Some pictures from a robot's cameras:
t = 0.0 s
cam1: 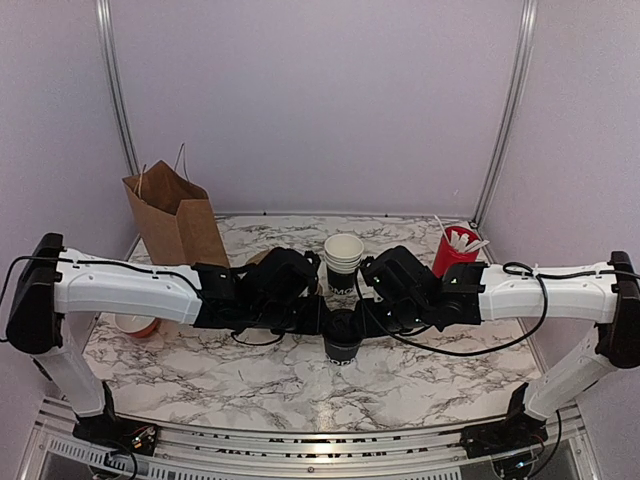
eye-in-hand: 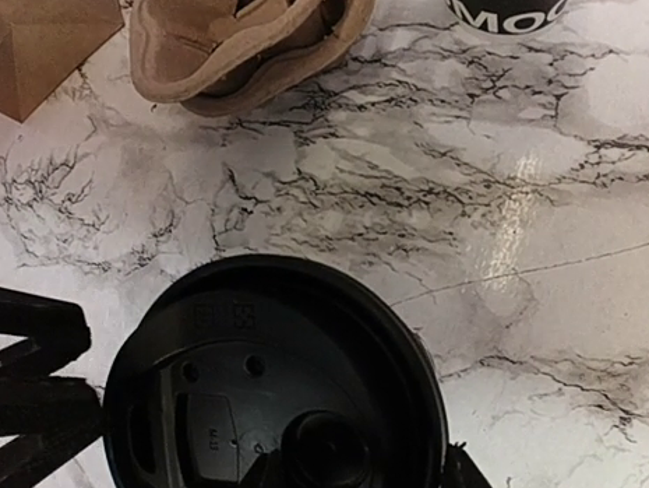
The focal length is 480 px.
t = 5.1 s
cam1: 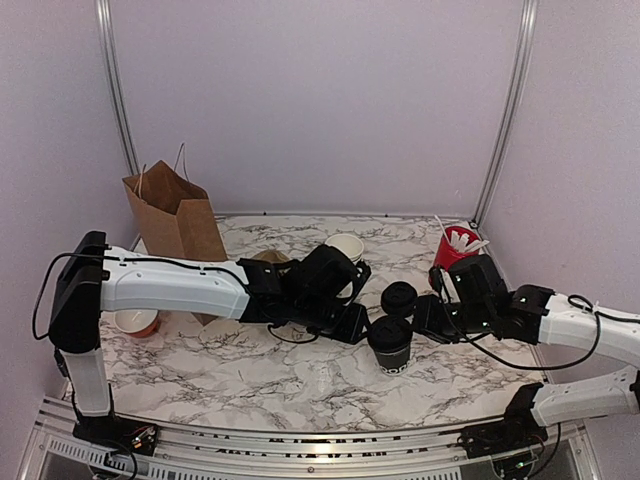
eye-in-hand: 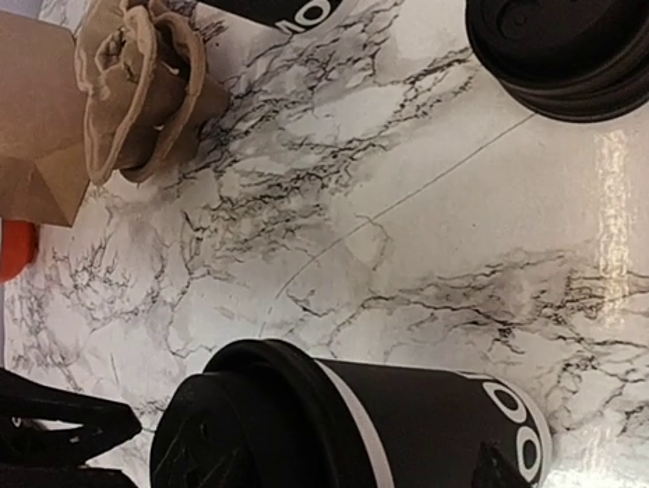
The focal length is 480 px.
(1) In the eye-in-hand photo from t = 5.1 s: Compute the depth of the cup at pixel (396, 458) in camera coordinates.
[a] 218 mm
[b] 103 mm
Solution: b
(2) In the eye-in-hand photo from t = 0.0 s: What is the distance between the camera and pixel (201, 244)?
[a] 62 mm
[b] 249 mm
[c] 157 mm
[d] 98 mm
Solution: b
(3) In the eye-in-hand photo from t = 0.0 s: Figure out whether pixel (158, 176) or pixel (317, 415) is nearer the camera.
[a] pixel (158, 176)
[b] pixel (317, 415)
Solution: b
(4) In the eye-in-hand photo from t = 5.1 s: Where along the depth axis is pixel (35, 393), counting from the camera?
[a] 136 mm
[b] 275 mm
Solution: a
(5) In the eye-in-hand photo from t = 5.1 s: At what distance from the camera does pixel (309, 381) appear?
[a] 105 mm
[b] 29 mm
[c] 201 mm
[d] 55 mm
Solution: a
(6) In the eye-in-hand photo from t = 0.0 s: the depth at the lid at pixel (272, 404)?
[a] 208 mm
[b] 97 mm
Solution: b
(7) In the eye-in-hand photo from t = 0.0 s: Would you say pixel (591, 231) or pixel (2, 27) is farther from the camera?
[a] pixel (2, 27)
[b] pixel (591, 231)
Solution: a
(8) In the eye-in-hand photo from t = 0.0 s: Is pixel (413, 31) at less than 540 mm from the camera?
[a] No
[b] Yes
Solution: b
